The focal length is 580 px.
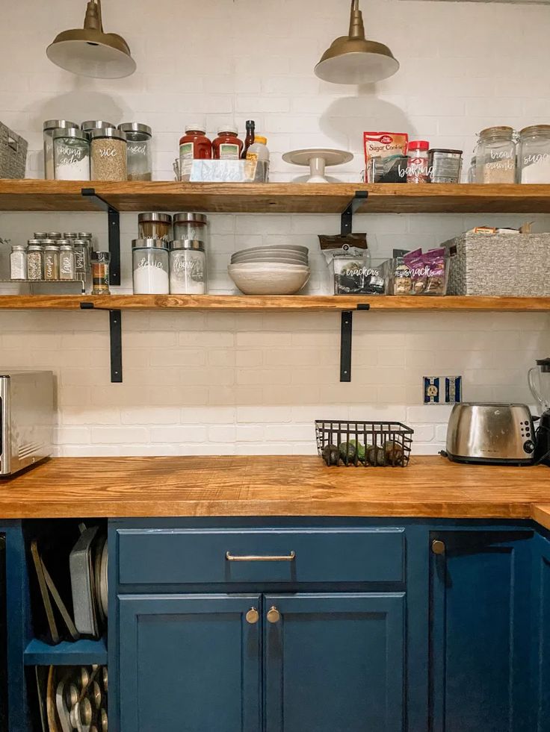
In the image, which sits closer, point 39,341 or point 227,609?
point 227,609

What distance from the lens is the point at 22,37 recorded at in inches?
86.5

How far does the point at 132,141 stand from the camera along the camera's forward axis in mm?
2047

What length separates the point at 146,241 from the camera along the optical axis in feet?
6.38

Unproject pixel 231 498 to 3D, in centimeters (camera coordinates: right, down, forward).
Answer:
(-12, 37, 162)

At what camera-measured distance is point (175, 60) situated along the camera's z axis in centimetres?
222

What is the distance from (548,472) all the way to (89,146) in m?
1.92

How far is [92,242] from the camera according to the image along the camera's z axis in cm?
220

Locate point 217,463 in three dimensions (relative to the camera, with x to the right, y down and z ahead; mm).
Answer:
(-209, 355, 2105)

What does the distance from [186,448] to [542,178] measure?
5.32ft

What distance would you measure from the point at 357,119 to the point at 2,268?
58.2 inches

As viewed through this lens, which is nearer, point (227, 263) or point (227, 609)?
point (227, 609)

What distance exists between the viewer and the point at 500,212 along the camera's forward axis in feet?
7.38

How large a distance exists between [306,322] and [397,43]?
3.76 feet

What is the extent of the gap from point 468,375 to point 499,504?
0.79m

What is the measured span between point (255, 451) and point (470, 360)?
93cm

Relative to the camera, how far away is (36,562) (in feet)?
5.38

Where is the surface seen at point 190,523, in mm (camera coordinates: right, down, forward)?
(-236, 439, 1604)

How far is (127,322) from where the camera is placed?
224 cm

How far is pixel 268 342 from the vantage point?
2268 mm
